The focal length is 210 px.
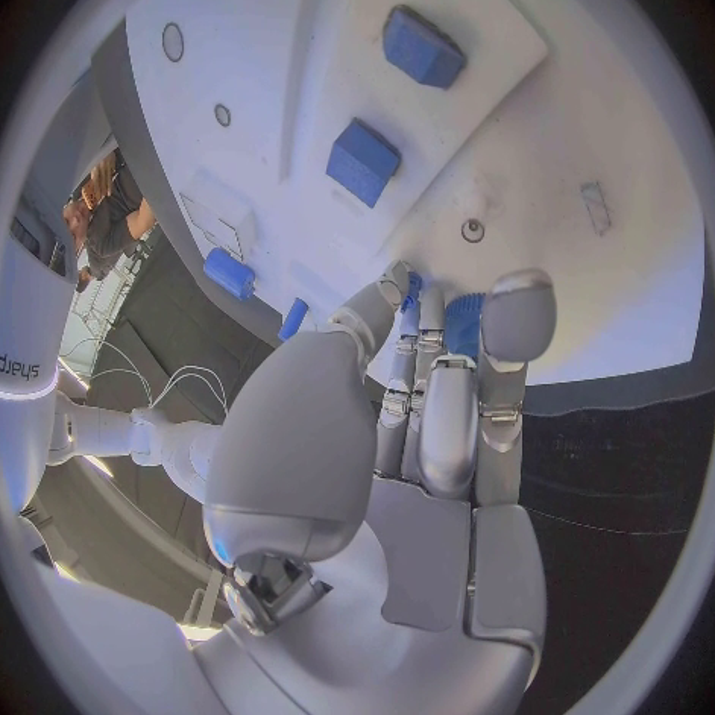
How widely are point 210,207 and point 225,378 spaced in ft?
4.22

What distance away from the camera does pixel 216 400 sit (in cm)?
106.1

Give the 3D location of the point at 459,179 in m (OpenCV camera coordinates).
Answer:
(0.040, -0.057, 0.065)

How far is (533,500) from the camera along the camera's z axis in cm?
42.1

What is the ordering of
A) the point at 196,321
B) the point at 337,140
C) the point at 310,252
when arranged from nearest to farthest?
1. the point at 337,140
2. the point at 310,252
3. the point at 196,321

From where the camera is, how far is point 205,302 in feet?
3.91

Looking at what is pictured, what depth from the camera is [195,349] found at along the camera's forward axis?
1.11 meters

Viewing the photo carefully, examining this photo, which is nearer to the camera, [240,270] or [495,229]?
[495,229]

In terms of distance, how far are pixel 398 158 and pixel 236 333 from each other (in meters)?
1.47

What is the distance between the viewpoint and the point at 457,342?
12.3cm

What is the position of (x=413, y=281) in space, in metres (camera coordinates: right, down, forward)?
(0.034, -0.037, 0.117)

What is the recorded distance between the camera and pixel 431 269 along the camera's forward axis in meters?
0.11

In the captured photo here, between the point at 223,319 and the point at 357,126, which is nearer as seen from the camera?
the point at 357,126

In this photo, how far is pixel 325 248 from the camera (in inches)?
5.42

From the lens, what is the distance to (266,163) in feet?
0.30

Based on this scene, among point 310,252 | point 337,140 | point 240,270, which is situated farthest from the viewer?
point 240,270

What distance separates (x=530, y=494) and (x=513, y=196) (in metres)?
0.71

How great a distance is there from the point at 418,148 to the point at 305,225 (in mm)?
92

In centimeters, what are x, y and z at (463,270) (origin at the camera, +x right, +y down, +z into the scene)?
(5.7, -3.8, 9.9)

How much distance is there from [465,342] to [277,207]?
0.15 metres

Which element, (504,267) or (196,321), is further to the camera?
(196,321)

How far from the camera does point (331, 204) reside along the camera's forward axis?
0.10 m

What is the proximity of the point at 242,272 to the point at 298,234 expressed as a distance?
0.13 meters
